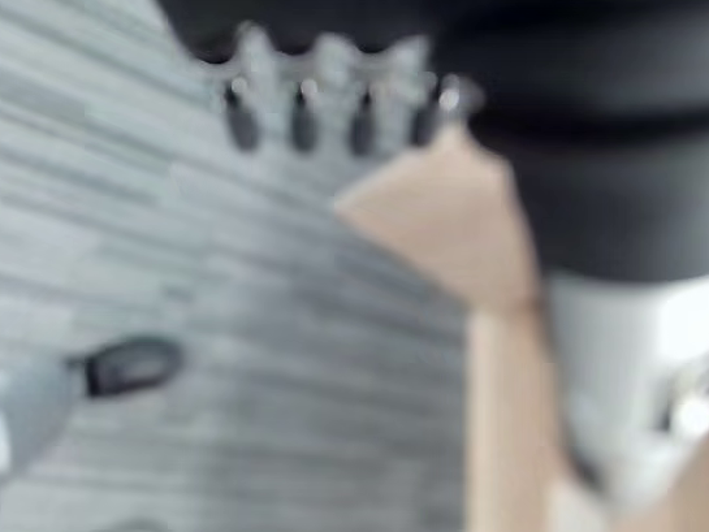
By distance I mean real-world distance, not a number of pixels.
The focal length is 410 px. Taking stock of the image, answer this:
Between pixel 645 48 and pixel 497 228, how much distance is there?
1.628ft

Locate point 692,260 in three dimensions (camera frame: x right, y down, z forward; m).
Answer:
(0.086, -0.001, 0.106)

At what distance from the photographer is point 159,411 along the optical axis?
518 millimetres

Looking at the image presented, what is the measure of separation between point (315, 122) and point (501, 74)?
7.6 centimetres

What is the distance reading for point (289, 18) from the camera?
8.0 cm

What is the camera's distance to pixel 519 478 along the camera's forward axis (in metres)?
0.628

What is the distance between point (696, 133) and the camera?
8.0 cm

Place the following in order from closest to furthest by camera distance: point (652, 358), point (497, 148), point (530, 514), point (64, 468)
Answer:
point (497, 148), point (652, 358), point (64, 468), point (530, 514)

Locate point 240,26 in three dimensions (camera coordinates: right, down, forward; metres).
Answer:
(-0.024, -0.049, 0.085)

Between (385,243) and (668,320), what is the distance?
561mm

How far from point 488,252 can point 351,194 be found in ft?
0.714

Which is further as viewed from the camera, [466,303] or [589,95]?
[466,303]

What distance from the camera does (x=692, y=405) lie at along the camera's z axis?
0.168m

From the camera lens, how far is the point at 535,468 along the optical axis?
2.042ft

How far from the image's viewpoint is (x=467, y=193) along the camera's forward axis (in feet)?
1.666

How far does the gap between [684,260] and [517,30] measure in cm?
7.4

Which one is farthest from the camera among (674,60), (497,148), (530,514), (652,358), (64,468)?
(530,514)

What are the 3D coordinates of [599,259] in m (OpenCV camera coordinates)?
(0.067, -0.002, 0.114)

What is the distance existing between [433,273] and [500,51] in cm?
64.2

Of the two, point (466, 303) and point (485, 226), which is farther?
point (466, 303)

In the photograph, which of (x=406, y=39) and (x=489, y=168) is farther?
(x=489, y=168)

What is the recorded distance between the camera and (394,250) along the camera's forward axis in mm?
696

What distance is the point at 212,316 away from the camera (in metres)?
0.574
